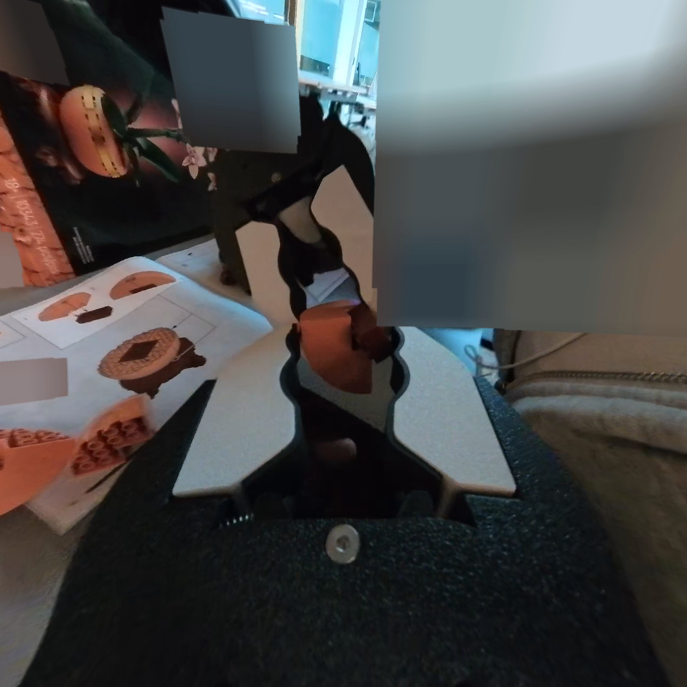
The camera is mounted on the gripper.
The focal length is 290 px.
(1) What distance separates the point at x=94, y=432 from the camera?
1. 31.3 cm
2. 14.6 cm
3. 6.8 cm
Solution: 2
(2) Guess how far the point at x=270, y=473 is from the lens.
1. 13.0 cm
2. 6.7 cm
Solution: 2
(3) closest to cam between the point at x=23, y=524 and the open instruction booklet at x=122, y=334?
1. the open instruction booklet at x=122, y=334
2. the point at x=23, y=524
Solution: 2
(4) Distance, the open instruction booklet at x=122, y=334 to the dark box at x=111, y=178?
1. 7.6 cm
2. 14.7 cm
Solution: 2
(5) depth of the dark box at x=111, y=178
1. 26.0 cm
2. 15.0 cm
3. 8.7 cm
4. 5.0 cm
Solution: 1
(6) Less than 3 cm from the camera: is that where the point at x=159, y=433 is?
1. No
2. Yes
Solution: 1
